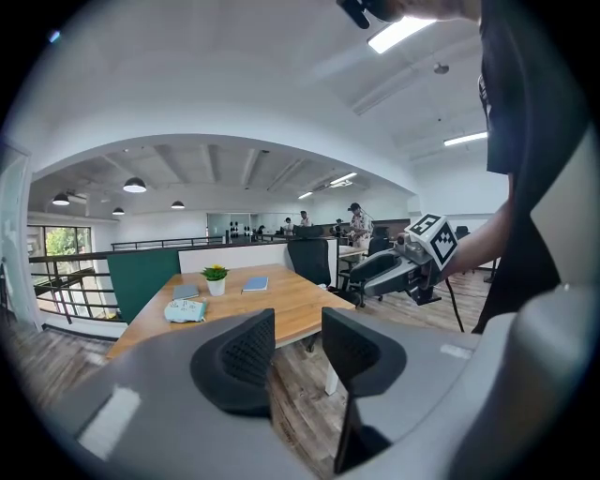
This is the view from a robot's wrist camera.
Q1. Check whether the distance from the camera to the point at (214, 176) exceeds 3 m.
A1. yes

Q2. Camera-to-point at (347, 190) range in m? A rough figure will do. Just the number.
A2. 5.1

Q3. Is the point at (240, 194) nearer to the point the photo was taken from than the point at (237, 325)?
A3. no

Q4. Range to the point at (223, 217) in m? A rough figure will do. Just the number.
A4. 5.0

